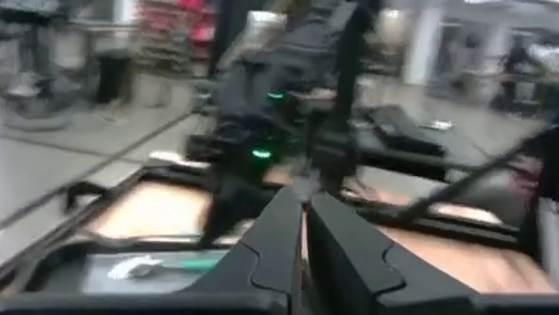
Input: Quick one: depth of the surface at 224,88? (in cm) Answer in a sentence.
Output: The distance from the camera to the surface at 224,88 is 42.8 centimeters.
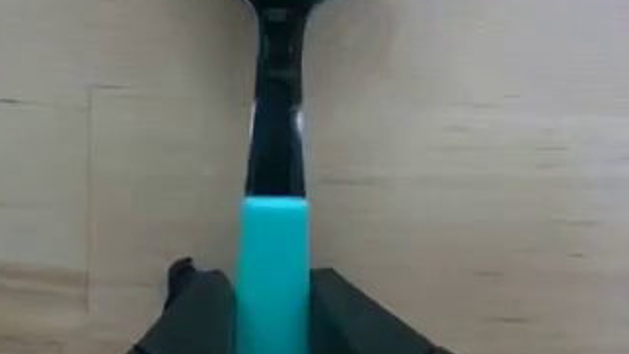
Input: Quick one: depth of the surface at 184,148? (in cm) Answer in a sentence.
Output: The distance from the camera to the surface at 184,148 is 9.9 centimeters.
